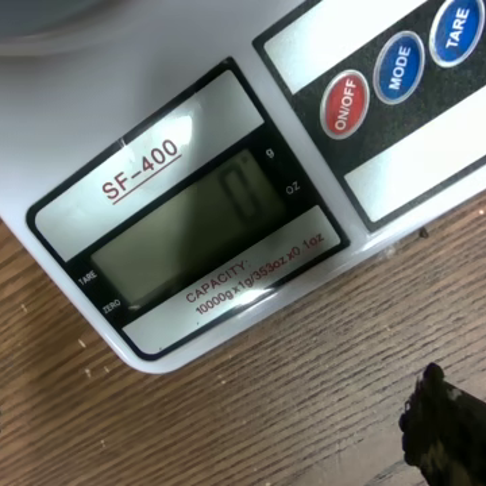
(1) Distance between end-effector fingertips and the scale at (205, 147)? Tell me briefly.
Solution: About 5.9 cm from the scale.
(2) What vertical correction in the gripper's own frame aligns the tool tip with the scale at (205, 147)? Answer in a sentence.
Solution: It's 4.6 cm up in the gripper's frame.
